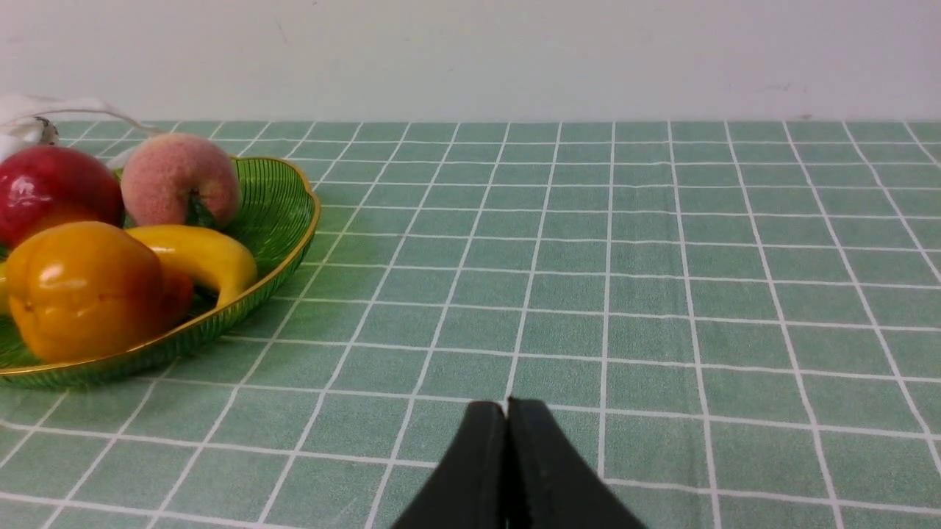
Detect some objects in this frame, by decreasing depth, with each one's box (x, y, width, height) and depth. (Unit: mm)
green basket: [0, 157, 321, 232], 464 mm
pink peach: [121, 133, 120, 95], 424 mm
red apple: [0, 145, 124, 104], 408 mm
yellow banana: [126, 224, 131, 83], 386 mm
orange bell pepper: [6, 221, 187, 142], 322 mm

